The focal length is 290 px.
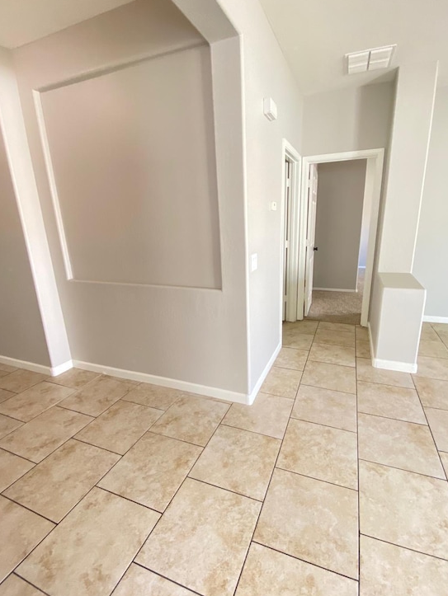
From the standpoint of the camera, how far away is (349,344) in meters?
3.23

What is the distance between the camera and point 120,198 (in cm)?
229

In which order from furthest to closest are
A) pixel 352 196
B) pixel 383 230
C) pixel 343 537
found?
1. pixel 352 196
2. pixel 383 230
3. pixel 343 537

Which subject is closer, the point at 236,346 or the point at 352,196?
the point at 236,346

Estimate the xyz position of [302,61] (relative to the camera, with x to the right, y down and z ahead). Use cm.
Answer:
(72, -215, 261)

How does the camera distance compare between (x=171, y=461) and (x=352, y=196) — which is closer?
(x=171, y=461)

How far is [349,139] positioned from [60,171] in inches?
118

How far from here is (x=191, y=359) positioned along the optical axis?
2.39 meters

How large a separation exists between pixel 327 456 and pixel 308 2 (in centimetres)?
294

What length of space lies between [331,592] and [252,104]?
2542 mm

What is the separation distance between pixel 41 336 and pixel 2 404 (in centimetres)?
63

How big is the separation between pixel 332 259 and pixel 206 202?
4.18 m

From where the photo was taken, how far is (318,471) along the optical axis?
1.65 metres

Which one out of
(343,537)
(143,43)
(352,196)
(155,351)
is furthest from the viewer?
(352,196)

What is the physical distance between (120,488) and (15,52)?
327cm

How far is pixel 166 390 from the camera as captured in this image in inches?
99.5

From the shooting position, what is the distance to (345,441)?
184cm

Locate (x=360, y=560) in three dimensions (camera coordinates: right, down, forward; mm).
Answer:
(590, 1126, 1212)

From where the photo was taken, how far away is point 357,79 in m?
2.92

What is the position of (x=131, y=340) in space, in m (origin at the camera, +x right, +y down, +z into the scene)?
(-0.82, 0.38, 2.61)

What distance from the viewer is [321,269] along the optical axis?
5668 millimetres

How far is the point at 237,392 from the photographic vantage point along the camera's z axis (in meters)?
2.29
